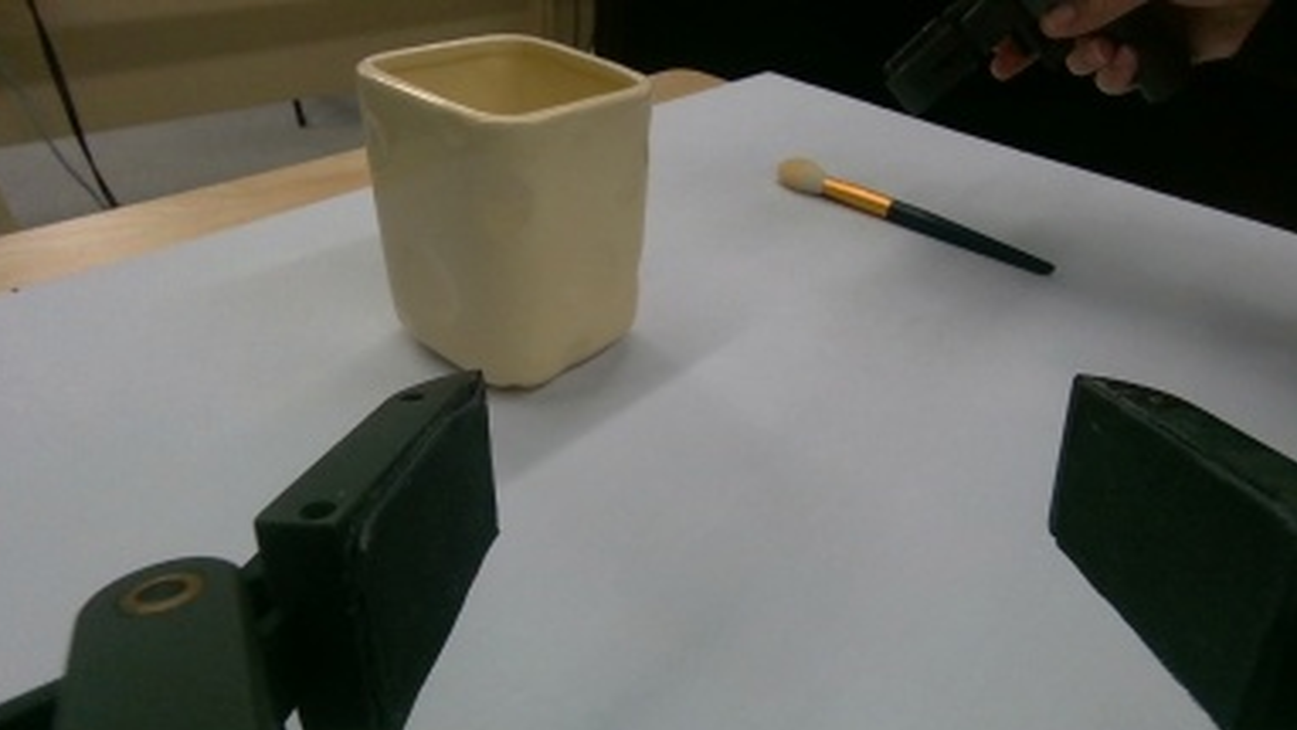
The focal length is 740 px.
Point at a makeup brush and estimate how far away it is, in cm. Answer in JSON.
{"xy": [802, 174], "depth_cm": 48.0}
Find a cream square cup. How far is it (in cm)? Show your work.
Location: (510, 283)
Opposite edges: (382, 229), (647, 191)
Size in pixels = √((647 − 382)² + (229 − 191)²) = 268 px
Actual size ≈ 10.1 cm
Distance from the camera = focal length × actual size / size in pixels = 740 × 10.1 / 268 = 27.9 cm
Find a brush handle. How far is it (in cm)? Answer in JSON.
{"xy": [918, 219], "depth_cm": 45.3}
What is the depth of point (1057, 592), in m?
0.250
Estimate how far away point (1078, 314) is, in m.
0.397
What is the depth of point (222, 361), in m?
0.298
